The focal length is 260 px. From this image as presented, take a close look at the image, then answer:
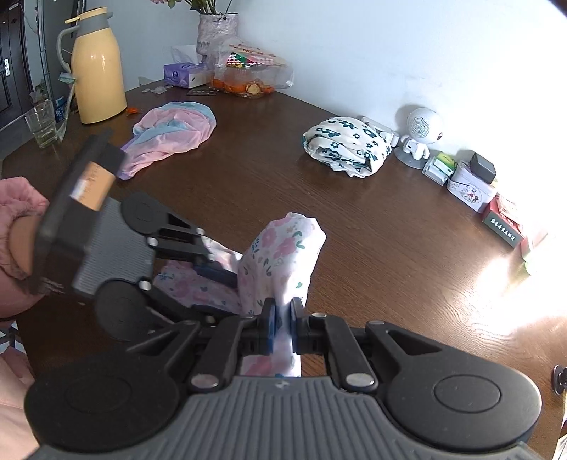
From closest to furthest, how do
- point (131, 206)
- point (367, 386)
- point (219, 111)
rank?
point (367, 386)
point (131, 206)
point (219, 111)

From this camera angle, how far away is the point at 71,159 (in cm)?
41.5

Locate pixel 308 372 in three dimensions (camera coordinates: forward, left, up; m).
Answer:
(0.237, -0.024, -0.131)

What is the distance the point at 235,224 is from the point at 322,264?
126 mm

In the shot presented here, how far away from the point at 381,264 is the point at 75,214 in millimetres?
338

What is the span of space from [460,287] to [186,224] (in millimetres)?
378

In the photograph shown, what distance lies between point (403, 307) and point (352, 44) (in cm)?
60.8

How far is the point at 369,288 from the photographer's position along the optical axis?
12.32 inches

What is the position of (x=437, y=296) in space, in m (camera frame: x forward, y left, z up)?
(0.315, -0.212, -0.079)

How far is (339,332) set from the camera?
0.277 feet

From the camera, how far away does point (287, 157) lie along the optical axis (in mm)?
472

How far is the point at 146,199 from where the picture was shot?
21.0 centimetres

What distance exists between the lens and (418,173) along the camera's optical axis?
1.689 feet

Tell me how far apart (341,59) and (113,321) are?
2.326ft

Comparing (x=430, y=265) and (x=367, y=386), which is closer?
(x=367, y=386)

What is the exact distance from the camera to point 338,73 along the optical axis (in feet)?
1.914

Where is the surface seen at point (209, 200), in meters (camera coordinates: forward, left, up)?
(0.375, 0.109, 0.057)

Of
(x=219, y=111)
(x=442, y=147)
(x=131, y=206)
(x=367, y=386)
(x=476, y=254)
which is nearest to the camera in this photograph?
(x=367, y=386)

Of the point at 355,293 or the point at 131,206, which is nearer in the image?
the point at 131,206

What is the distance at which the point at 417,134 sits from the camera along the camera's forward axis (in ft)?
1.592

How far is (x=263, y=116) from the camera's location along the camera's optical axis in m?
0.580

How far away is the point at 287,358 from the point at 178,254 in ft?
0.444

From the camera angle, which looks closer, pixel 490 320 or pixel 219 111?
pixel 490 320
